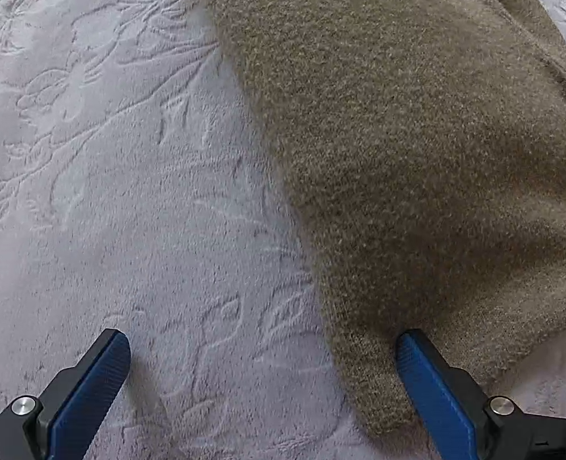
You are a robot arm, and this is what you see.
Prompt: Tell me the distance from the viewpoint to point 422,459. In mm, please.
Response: Roughly 126 mm

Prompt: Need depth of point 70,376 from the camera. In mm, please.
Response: Roughly 76 mm

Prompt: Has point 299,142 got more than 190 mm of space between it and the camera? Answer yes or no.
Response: No

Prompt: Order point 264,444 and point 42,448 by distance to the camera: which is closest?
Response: Point 42,448

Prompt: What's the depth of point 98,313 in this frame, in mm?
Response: Roughly 124 mm

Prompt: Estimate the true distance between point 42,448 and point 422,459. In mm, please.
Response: Roughly 150 mm

